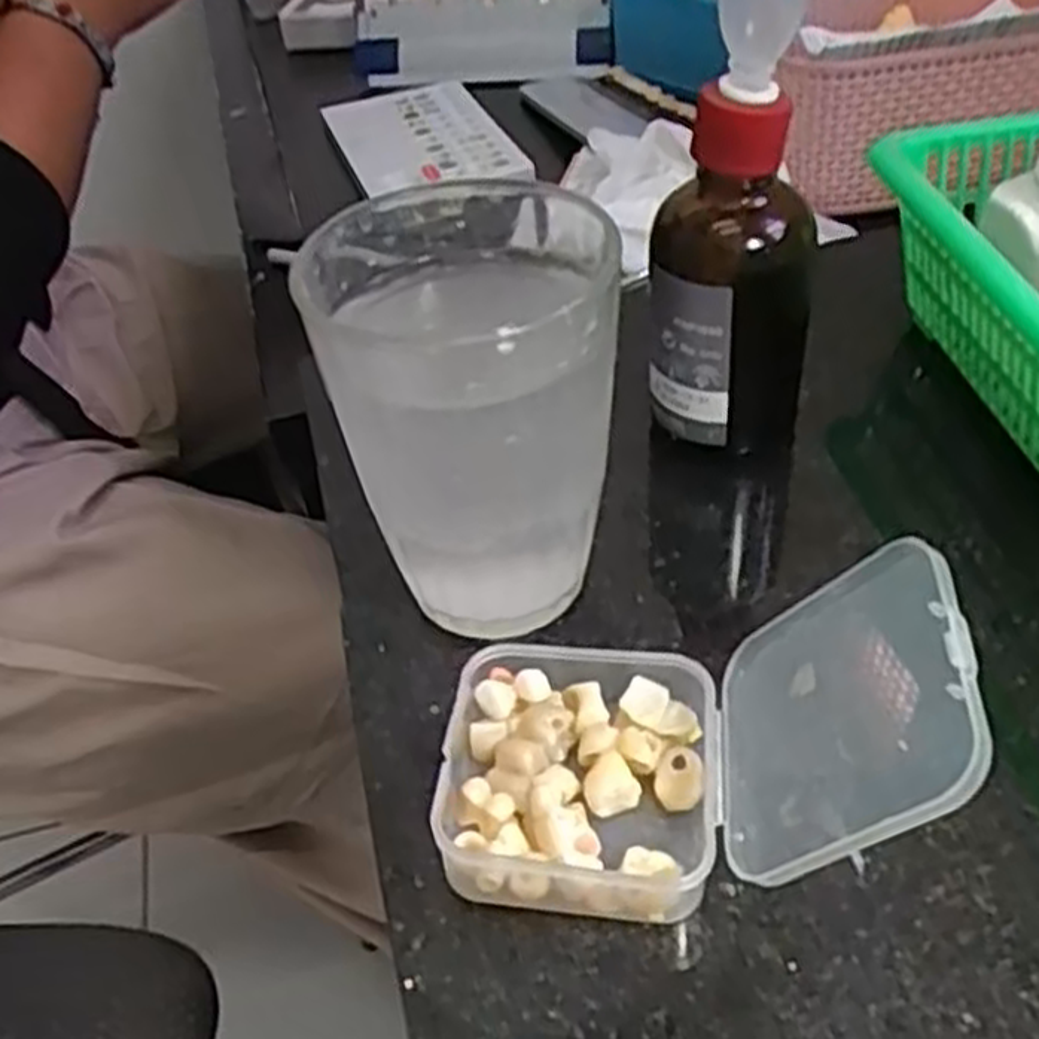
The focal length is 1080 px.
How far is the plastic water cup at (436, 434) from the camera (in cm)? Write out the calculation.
Edges: (453, 181), (456, 634)
Real span ≈ 10.4 cm
Span in pixels = √((456 − 453)² + (634 − 181)²) = 453 px
Distance from the camera = focal length × real span / span in pixels = 1080 × 10.4 / 453 = 24.8 cm
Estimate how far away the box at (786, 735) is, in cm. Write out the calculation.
Edges: (429, 827), (978, 679)
Real span ≈ 11.0 cm
Span in pixels = √((978 − 429)² + (827 − 679)²) = 569 px
Distance from the camera = focal length × real span / span in pixels = 1080 × 11.0 / 569 = 20.9 cm
